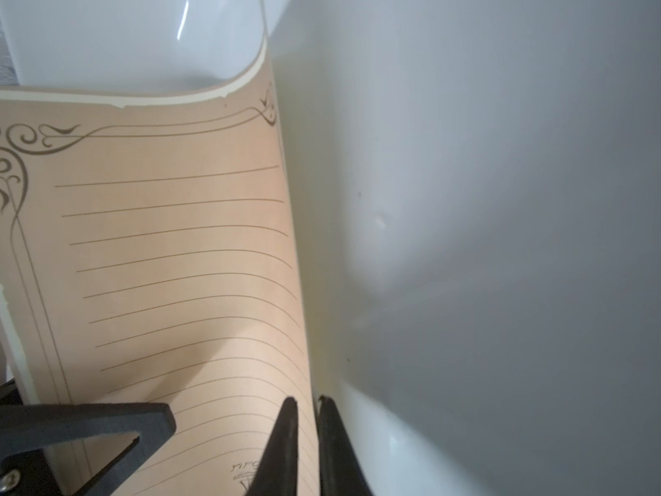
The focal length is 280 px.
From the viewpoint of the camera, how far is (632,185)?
0.044 metres

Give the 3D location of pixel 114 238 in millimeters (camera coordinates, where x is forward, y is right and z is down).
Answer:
(103, -85, -4)

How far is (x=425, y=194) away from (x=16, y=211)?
0.135m

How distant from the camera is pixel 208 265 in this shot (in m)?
0.116

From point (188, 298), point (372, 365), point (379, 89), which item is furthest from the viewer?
point (188, 298)

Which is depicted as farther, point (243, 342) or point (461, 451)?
point (243, 342)

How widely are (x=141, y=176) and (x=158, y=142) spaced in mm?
14

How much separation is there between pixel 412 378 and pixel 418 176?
0.052 m

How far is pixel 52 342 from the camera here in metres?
0.096

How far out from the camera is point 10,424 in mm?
100

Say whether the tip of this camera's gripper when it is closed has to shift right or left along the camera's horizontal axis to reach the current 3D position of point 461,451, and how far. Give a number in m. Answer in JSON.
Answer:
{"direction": "right", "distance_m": 0.042}

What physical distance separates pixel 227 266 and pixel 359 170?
0.072 metres

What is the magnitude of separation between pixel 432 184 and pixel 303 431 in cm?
10.2

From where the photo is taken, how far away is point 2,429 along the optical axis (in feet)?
0.324

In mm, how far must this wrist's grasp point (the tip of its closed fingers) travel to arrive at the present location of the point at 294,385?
28

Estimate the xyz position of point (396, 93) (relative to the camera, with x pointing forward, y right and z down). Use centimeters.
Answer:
(6.4, 1.4, -3.2)

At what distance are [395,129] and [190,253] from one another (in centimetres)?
9.2

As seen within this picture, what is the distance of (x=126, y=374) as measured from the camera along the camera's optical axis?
10.9 centimetres

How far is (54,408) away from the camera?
101 mm

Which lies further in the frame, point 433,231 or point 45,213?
point 45,213

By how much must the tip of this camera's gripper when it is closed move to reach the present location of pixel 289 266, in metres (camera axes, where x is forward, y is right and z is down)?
(0.024, -0.010, -0.044)

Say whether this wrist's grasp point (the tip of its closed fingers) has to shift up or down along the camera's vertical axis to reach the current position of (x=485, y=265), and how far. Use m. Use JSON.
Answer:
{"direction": "up", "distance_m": 0.048}

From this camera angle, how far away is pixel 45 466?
11.1cm

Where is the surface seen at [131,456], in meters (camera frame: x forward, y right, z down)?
(0.112, -0.086, 0.084)

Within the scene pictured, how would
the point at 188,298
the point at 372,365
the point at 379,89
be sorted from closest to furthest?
1. the point at 379,89
2. the point at 372,365
3. the point at 188,298

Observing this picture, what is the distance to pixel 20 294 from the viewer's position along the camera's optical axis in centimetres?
9.1
